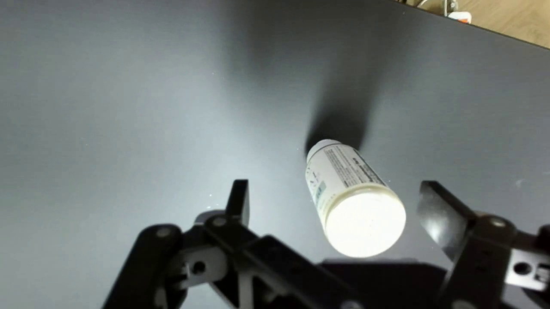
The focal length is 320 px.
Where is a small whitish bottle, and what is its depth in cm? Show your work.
Pixel: (343, 171)
Endpoints: (321, 223), (377, 174)
Span in the image = sqrt((377 - 321)**2 + (223 - 174)**2) = 74 px
Actual span ~ 5.0 cm
Depth = focal length * actual span / span in the image = 320 * 5.0 / 74 = 21.6 cm
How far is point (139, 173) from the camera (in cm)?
28.9
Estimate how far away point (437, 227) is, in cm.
14.0
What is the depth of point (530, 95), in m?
0.287
